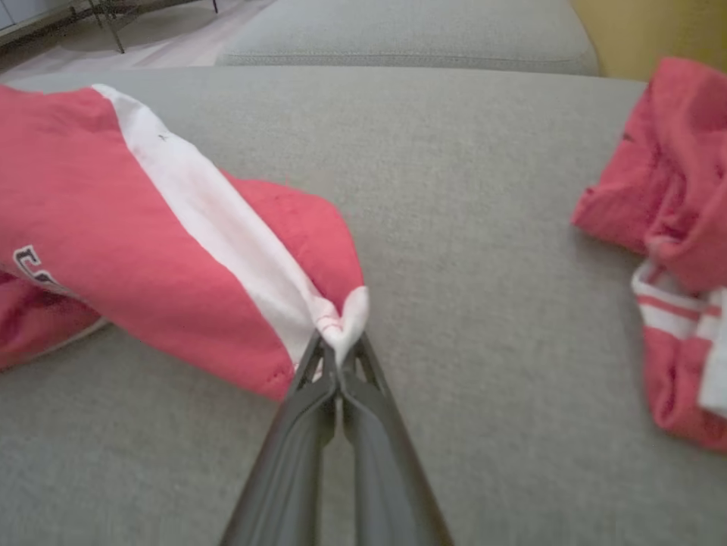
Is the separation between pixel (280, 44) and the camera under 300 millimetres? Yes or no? no
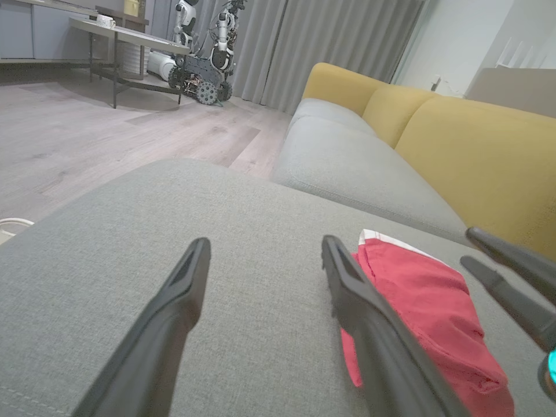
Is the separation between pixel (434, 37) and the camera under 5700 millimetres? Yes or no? yes
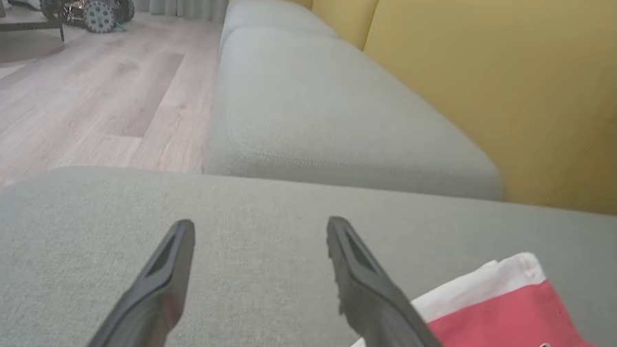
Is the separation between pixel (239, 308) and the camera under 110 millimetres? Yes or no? no
